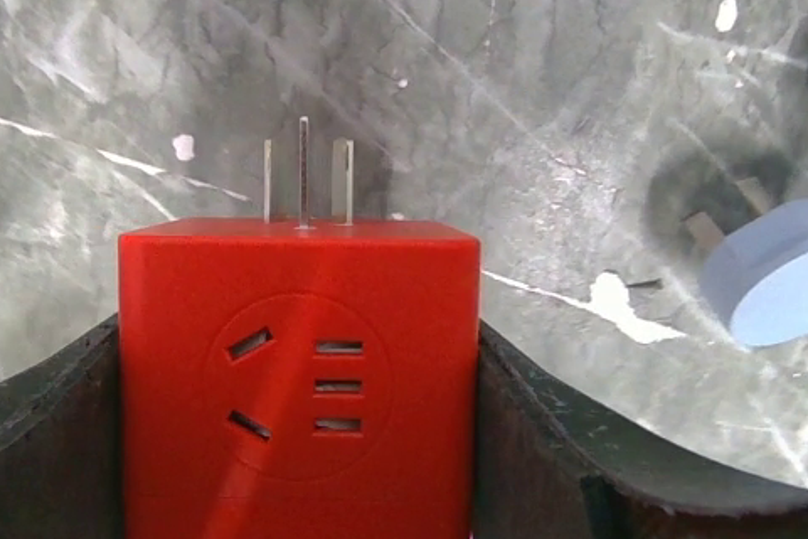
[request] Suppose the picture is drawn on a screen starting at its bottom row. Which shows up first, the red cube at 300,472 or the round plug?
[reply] the red cube
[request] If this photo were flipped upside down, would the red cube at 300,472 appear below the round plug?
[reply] no
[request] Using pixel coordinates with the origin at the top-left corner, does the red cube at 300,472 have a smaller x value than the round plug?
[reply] yes
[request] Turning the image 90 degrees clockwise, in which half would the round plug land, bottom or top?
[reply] bottom
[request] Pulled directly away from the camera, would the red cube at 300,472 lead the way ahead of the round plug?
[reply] no
